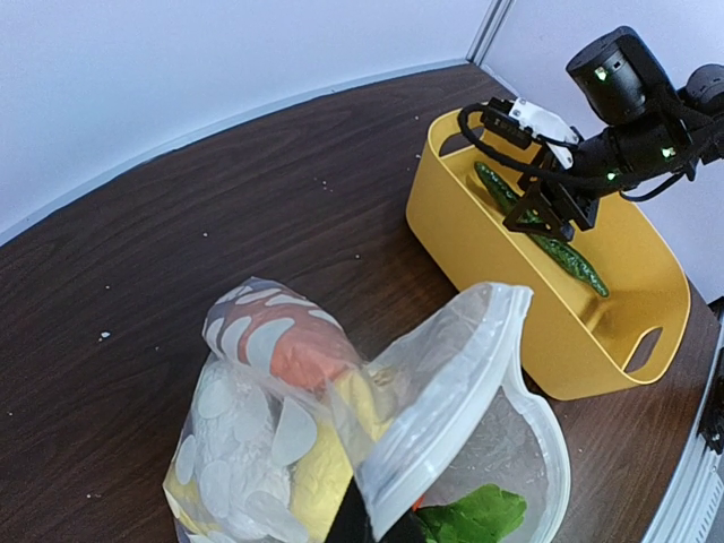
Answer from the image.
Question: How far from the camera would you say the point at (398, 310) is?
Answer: 36.1 centimeters

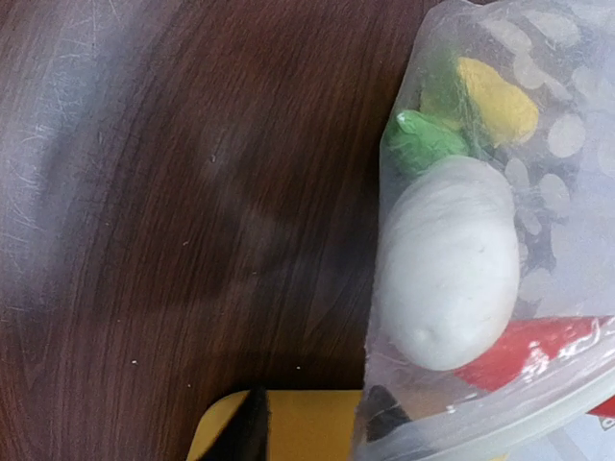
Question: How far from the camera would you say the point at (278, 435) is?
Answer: 16.1 centimeters

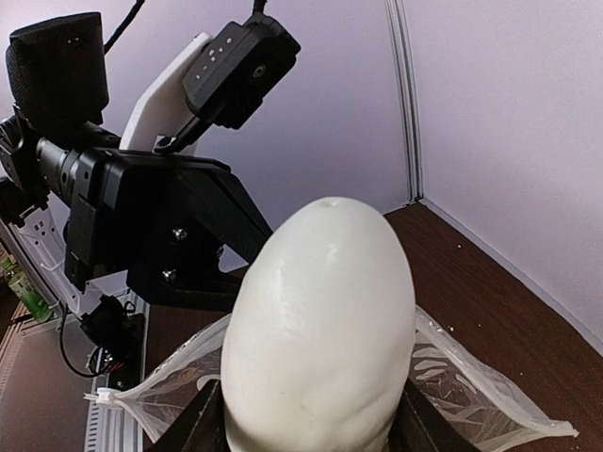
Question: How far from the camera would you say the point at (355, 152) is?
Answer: 73.8 centimeters

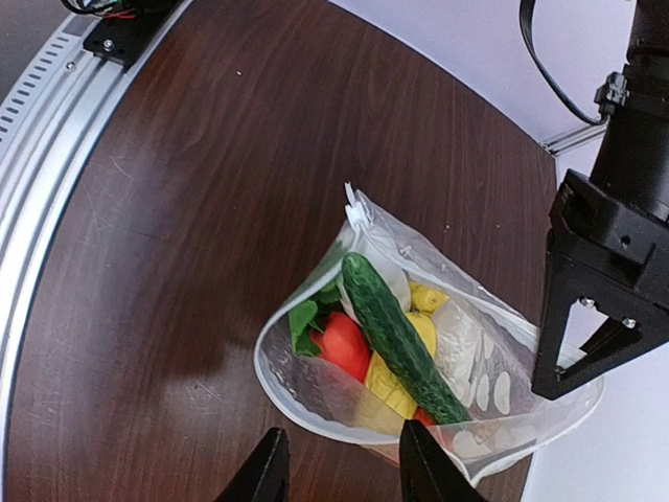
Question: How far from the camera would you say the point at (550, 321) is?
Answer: 12.3 centimeters

